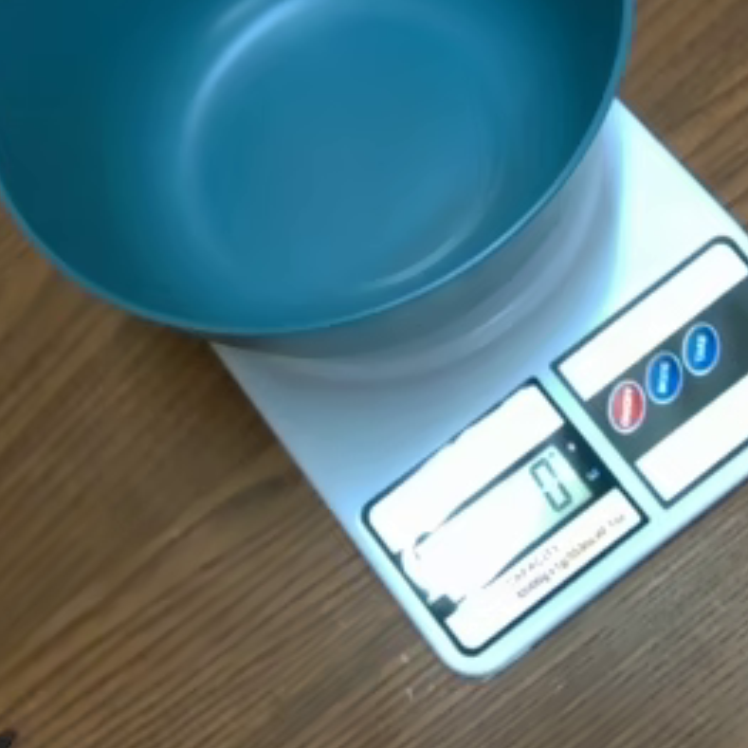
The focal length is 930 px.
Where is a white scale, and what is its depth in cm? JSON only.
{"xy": [513, 447], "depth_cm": 27.8}
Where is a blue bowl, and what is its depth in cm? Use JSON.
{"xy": [285, 132], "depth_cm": 29.1}
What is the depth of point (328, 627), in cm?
29.4
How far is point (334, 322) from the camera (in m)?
0.206
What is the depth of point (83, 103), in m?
0.262
